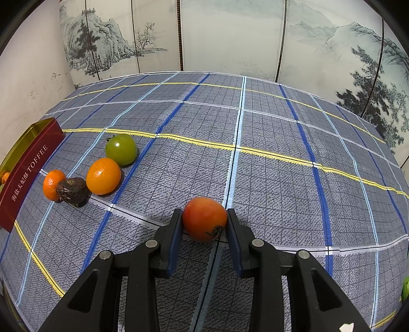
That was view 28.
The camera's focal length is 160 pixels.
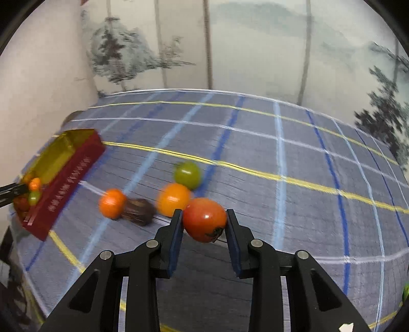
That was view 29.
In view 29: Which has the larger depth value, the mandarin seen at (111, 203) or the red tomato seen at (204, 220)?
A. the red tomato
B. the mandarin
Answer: B
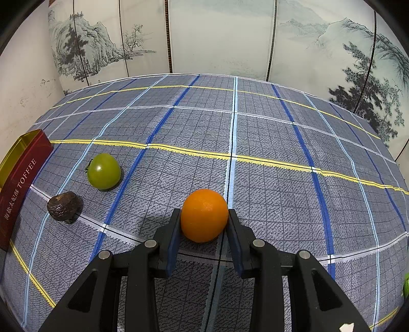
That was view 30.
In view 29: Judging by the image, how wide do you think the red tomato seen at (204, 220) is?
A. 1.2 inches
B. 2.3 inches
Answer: A
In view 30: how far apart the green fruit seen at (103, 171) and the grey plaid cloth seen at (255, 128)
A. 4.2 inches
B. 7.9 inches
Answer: B
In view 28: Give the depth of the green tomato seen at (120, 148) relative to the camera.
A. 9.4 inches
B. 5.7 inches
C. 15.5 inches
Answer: B
